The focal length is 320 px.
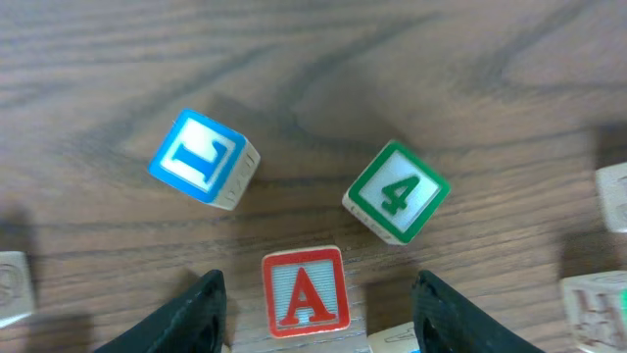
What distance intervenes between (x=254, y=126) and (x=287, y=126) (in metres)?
0.017

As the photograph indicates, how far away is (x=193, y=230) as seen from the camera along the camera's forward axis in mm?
150

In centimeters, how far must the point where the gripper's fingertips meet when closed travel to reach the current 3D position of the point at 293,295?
2.3

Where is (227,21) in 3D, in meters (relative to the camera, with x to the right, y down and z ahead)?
(-0.047, -0.084, 0.170)

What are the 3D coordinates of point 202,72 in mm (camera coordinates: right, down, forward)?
(-59, -54, 165)

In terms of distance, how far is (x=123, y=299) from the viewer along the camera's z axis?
145 millimetres

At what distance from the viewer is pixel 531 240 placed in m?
0.147

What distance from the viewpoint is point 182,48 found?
0.168 m

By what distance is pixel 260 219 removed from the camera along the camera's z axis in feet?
0.494

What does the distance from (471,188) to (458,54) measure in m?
0.071

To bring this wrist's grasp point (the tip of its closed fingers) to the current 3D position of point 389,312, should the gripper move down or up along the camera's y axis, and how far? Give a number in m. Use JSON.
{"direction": "down", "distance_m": 0.027}

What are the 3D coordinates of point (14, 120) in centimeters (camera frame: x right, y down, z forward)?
(-15.5, -2.9, 16.1)

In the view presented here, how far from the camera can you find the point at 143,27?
0.170 meters

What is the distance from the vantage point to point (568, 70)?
6.42 inches

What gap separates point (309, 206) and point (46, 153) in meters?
0.135

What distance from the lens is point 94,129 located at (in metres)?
0.160

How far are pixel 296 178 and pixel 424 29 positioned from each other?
10.5 centimetres

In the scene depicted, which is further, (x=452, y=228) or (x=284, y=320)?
(x=452, y=228)

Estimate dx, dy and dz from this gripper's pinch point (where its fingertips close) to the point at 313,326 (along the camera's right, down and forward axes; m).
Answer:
(0.000, 0.019, 0.018)

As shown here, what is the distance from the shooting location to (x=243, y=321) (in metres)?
0.142

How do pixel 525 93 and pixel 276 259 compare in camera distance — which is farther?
pixel 525 93

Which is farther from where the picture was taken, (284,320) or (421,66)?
(421,66)

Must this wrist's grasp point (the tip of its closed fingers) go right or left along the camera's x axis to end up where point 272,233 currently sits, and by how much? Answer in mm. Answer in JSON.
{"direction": "left", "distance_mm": 19}

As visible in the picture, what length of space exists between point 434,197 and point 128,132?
14.8 centimetres

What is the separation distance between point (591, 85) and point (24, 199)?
0.289m
